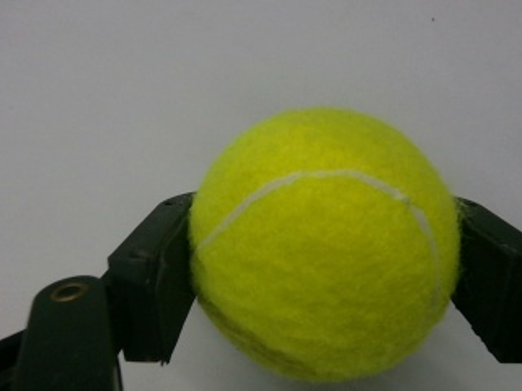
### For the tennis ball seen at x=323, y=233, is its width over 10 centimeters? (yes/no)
No

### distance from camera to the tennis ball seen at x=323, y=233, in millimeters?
About 51 millimeters

